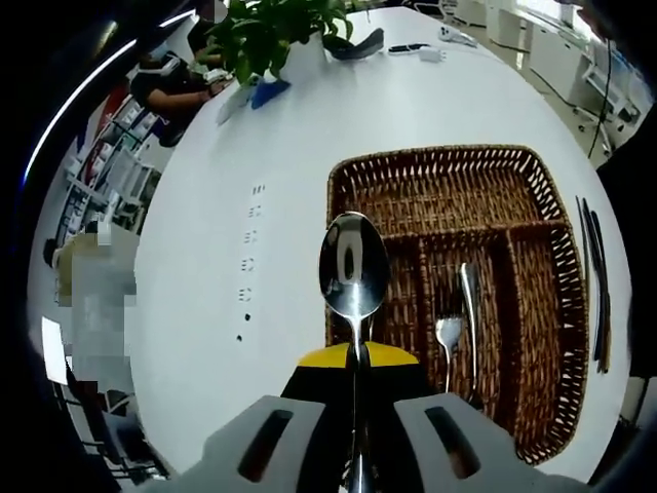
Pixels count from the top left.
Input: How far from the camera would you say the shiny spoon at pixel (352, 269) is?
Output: 11.5 centimetres
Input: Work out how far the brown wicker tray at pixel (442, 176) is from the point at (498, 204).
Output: 7.4 centimetres
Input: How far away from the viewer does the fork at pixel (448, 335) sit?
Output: 17.8 centimetres
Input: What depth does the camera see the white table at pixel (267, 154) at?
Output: 34.3 centimetres
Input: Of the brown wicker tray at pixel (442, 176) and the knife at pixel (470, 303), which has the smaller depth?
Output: The knife
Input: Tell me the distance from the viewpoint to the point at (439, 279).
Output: 19.7 centimetres
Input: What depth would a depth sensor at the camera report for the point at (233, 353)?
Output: 24.0 centimetres
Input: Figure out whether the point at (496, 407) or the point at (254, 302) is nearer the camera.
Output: The point at (496, 407)
